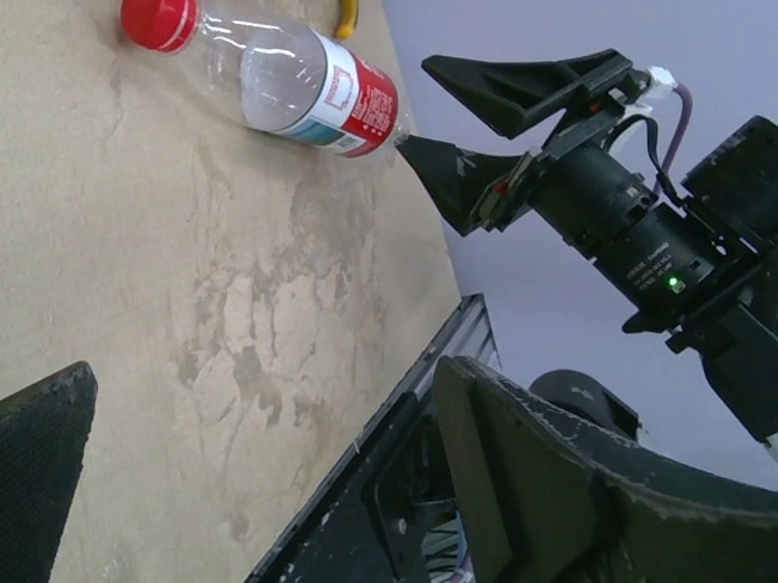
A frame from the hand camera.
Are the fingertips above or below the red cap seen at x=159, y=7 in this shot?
below
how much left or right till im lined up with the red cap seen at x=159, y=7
5.7 cm left
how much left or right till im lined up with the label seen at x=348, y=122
3.4 cm right
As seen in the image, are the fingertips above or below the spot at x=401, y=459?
above
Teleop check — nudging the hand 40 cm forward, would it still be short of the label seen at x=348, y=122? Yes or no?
no
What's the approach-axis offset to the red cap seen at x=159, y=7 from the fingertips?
18.1 cm
